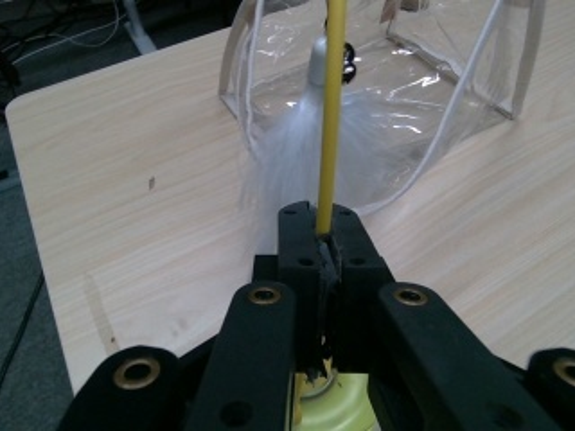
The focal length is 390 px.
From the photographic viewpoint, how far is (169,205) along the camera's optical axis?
1.177 ft

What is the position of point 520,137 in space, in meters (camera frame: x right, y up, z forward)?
(0.239, 0.080, 0.402)

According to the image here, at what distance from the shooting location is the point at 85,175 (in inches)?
15.07

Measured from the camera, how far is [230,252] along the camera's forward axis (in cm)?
32.9

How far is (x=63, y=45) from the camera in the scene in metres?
1.687

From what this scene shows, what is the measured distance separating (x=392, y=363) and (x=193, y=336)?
242 millimetres

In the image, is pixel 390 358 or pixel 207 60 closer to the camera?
pixel 390 358

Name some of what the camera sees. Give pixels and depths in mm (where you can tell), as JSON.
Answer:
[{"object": "white feather tuft", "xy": [308, 151]}, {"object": "thin yellow wand", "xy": [331, 117], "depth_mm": 91}]

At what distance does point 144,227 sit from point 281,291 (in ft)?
0.979

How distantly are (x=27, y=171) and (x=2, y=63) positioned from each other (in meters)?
1.338

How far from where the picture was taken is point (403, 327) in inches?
2.52

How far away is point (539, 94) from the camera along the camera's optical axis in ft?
1.451

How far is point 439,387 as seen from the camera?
5.2 cm

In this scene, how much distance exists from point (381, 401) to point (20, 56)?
2087 mm

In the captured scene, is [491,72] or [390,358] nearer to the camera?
[390,358]

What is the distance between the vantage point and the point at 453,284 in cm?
30.9

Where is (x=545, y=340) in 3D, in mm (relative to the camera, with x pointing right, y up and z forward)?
(187, -91, 284)

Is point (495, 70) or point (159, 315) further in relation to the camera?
point (495, 70)
